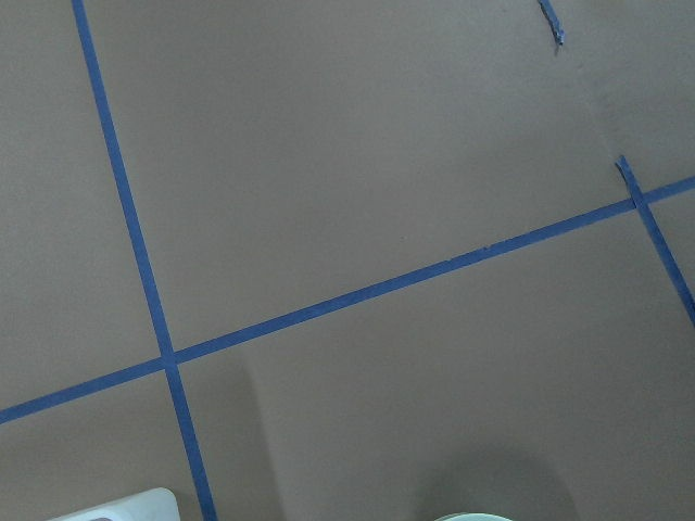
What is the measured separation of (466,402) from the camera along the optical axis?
1.255 ft

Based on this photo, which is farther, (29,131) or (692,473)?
(29,131)

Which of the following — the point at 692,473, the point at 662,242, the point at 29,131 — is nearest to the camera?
the point at 692,473

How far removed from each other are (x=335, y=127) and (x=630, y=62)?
0.26 m

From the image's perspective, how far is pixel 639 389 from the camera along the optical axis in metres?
0.38

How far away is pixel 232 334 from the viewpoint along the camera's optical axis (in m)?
0.40

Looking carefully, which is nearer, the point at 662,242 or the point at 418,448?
the point at 418,448

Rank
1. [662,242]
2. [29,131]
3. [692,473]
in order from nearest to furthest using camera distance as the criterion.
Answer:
[692,473], [662,242], [29,131]

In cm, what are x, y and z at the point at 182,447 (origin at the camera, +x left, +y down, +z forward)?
(12.4, 13.8, 37.8)

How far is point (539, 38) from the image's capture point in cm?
44.4

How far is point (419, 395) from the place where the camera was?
1.260 ft

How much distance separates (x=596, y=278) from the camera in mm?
401

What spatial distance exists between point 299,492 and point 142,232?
0.24m

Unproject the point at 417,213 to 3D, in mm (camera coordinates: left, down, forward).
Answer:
(-57, -41, 413)

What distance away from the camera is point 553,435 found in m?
0.38

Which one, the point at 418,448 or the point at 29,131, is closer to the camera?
the point at 418,448

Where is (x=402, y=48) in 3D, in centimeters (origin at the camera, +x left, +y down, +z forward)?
(-4.8, -18.9, 44.4)

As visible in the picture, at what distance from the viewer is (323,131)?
1.405 feet

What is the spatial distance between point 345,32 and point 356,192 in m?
0.15

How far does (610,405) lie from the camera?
38.1 centimetres

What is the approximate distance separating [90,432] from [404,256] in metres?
0.28

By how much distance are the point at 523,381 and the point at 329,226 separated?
193 mm

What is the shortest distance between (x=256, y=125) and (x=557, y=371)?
0.31m
